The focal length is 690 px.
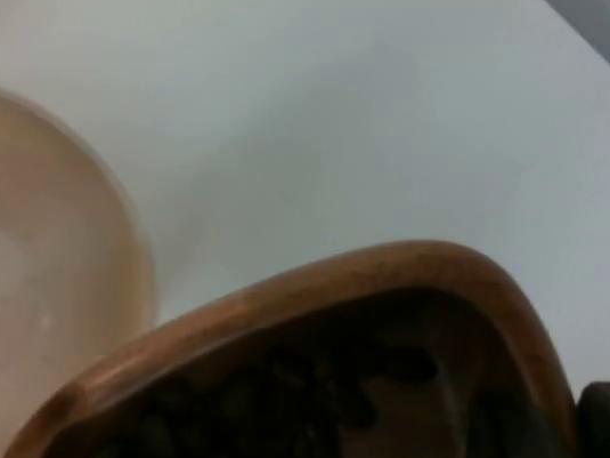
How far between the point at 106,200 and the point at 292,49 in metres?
0.15

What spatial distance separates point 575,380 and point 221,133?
0.25 metres

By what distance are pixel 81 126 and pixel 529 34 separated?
0.973 feet

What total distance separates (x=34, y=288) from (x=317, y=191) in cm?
16.3

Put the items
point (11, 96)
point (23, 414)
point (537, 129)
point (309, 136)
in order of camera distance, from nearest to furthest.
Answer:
point (23, 414) < point (11, 96) < point (309, 136) < point (537, 129)

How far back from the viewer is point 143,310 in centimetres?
35.9

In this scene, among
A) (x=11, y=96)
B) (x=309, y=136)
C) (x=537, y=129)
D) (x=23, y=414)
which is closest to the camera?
(x=23, y=414)

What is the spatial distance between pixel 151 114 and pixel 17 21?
0.288 feet

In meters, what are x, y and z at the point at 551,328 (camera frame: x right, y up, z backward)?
(0.147, -0.059, -0.421)

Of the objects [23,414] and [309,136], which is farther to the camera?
[309,136]

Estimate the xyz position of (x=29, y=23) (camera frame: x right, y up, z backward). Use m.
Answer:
(-0.152, 0.113, -0.386)

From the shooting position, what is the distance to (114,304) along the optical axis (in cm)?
35.6

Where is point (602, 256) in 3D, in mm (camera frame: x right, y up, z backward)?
(186, -17, -444)

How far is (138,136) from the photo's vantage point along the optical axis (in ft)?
1.26

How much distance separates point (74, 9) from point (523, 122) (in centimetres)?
28.2

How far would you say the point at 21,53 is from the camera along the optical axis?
1.248 feet

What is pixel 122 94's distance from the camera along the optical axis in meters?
0.39

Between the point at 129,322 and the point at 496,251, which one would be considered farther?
the point at 496,251

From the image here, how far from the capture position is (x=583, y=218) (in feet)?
1.47

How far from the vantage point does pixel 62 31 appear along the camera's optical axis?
39.0 centimetres

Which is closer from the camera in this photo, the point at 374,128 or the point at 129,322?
the point at 129,322

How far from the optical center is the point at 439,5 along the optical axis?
1.516 ft

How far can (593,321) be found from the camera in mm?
430
